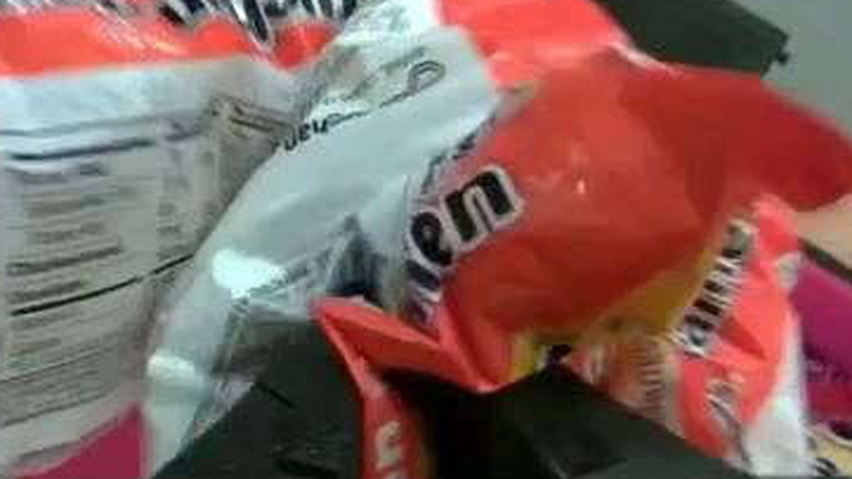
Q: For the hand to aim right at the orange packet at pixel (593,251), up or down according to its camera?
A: Up.
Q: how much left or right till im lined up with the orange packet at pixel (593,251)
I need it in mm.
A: Right by 14 millimetres.
